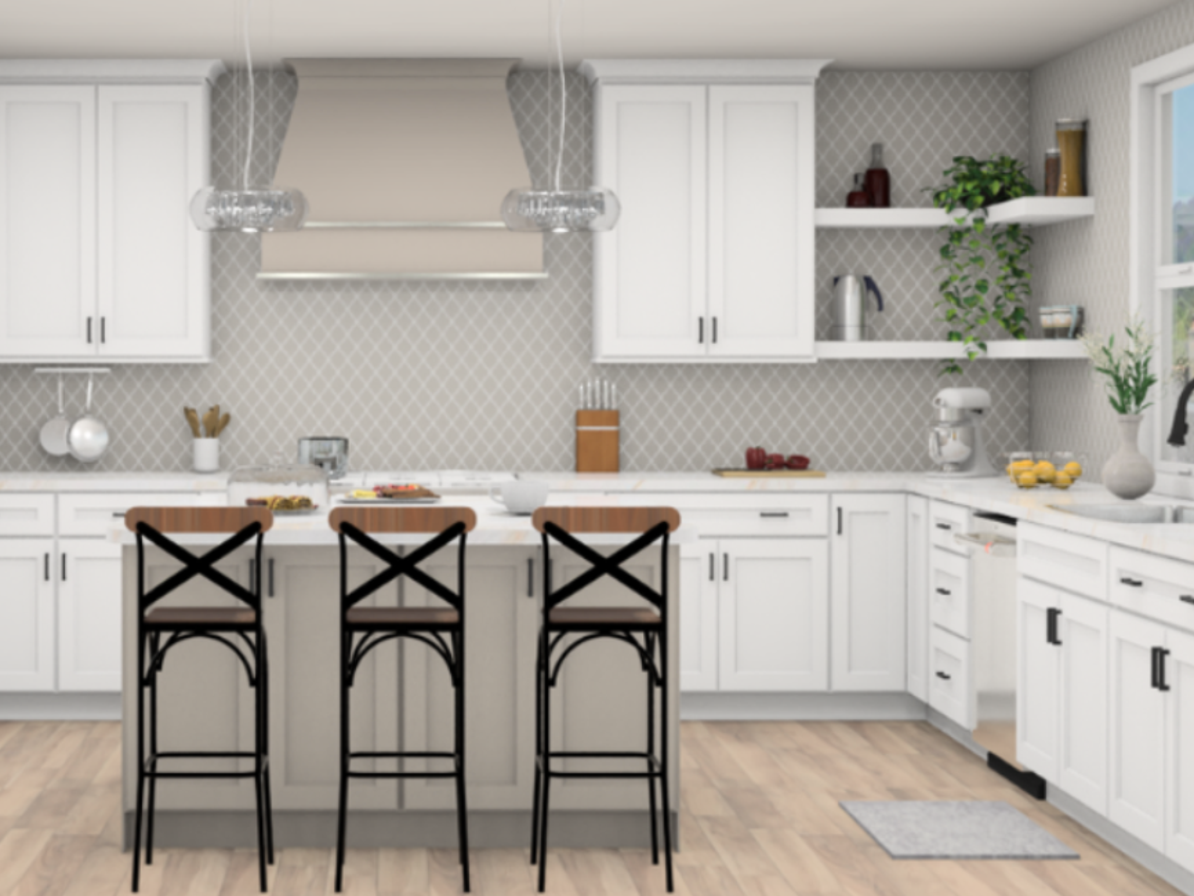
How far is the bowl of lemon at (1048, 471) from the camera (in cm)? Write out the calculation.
Endpoints: (1006, 470), (1082, 471)
Physical span ≈ 27.8 cm
Apparent span = √((1082 - 1006)² + (471 - 470)²) = 76 px
Focal length ≈ 1430 px
Distance from the camera = focal length · physical span / apparent span = 1430 · 27.8 / 76 = 523.1 cm
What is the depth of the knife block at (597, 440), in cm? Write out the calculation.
Endpoints: (597, 409), (597, 472)
Physical span ≈ 27.8 cm
Apparent span = 472 - 409 = 63 px
Distance from the camera = focal length · physical span / apparent span = 1430 · 27.8 / 63 = 631.0 cm
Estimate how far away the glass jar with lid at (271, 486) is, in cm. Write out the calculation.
Endpoints: (227, 483), (327, 486)
Physical span ≈ 31.5 cm
Apparent span = √((327 - 227)² + (486 - 483)²) = 100 px
Distance from the camera = focal length · physical span / apparent span = 1430 · 31.5 / 100 = 450.4 cm
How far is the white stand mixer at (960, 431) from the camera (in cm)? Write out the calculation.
Endpoints: (960, 386), (960, 475)
Physical span ≈ 37.1 cm
Apparent span = 475 - 386 = 89 px
Distance from the camera = focal length · physical span / apparent span = 1430 · 37.1 / 89 = 596.1 cm
